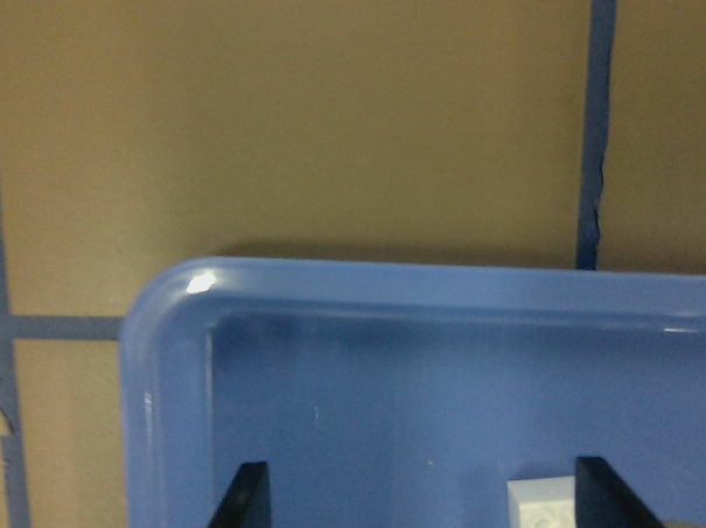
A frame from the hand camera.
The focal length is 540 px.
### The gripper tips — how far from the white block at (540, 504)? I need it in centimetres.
8cm

